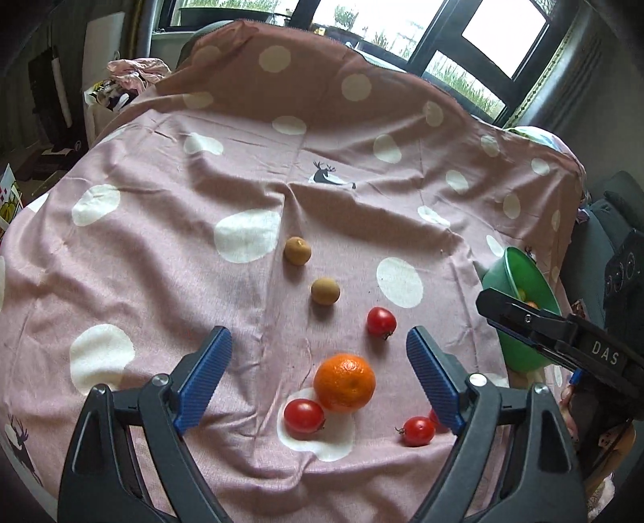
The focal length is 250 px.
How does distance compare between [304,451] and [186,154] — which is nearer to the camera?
[304,451]

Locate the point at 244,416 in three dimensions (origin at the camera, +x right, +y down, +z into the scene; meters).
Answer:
(-0.048, 0.093, 0.124)

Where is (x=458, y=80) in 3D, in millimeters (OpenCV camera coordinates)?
(732, -986, 904)

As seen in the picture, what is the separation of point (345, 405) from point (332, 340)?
6.7 cm

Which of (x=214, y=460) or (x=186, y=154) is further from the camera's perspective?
(x=186, y=154)

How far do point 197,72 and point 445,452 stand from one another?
2.225ft

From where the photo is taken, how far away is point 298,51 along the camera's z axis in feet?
1.229

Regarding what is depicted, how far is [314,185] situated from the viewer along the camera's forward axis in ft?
0.914

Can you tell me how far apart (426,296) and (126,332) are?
12.36 inches

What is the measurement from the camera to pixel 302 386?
17.8cm

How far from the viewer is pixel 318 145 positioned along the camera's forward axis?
39.8cm

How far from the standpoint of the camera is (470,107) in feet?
3.349

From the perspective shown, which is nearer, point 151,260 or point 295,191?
point 151,260

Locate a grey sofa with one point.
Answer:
[603,225]

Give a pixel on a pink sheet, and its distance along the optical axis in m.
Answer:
[161,248], 0.187 m

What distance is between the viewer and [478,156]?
0.504m

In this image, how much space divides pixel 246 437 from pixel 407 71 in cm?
133.2

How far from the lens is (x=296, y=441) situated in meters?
0.138

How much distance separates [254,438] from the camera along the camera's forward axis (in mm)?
120
